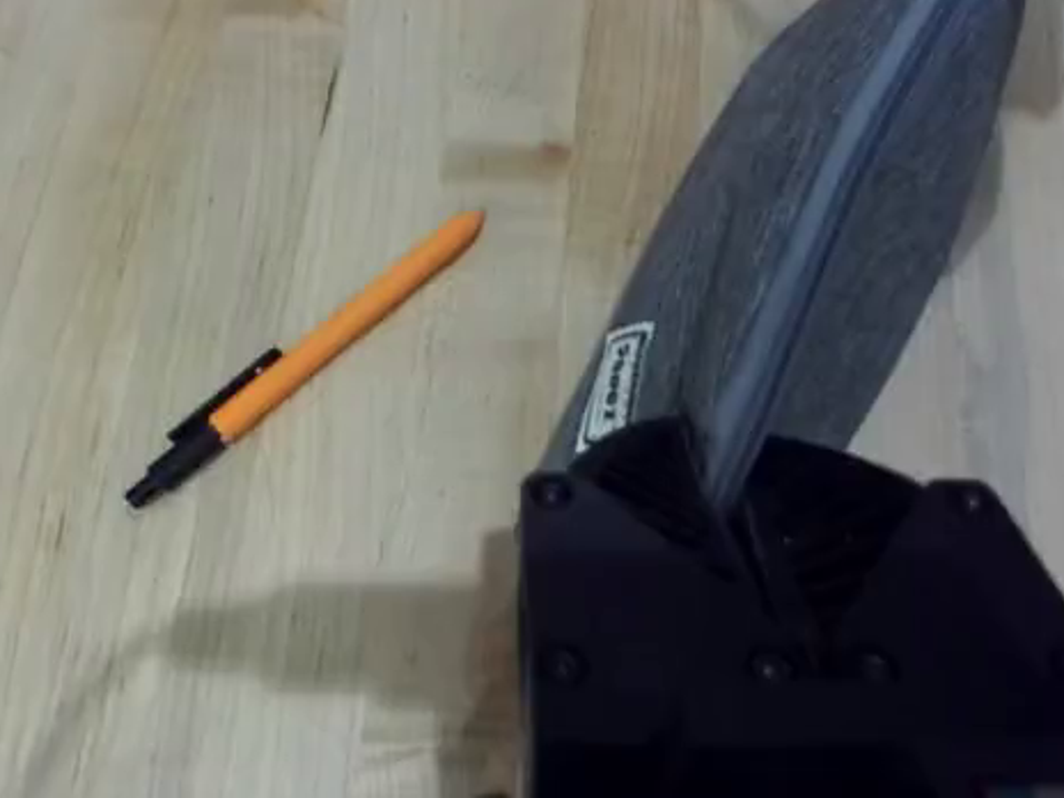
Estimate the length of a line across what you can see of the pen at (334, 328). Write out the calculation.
Actual size ≈ 14.5 cm
Edge pixels: (127, 498), (477, 212)
Size in the image = sqrt((477 - 127)^2 + (498 - 212)^2) = 452 px
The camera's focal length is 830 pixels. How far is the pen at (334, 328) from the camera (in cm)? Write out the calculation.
Distance = focal length * actual size / size in the image = 830 * 14.5 / 452 = 26.6 cm
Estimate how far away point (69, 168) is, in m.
0.296
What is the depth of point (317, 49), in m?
0.315
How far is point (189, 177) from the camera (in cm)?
29.6
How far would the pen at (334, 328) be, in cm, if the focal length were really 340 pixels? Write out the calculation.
Distance = focal length * actual size / size in the image = 340 * 14.5 / 452 = 10.9 cm
